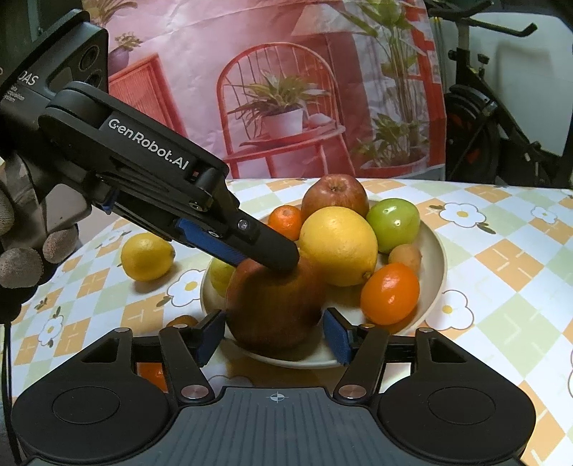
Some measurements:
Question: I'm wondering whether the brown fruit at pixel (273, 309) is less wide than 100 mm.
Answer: yep

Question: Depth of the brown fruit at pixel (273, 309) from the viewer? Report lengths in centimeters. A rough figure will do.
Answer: That's 12 cm.

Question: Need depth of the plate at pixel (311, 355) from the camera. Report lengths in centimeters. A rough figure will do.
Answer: Around 15 cm.

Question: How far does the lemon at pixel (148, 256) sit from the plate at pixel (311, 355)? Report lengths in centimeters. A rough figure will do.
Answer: I get 20 cm.

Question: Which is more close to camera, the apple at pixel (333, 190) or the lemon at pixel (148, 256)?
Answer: The apple is in front.

